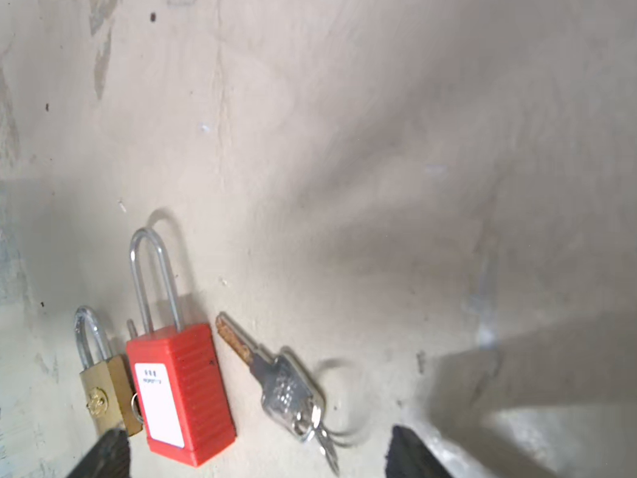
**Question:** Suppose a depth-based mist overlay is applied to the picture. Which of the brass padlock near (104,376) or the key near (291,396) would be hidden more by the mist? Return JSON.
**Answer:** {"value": "the brass padlock"}

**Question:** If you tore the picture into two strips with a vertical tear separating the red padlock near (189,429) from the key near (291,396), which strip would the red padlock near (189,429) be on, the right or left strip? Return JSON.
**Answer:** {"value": "left"}

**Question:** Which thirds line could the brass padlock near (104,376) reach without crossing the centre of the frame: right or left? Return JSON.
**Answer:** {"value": "left"}

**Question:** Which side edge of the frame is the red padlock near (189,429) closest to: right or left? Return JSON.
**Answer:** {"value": "left"}

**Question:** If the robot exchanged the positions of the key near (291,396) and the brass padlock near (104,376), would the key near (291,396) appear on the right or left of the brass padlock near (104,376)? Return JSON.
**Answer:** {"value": "left"}

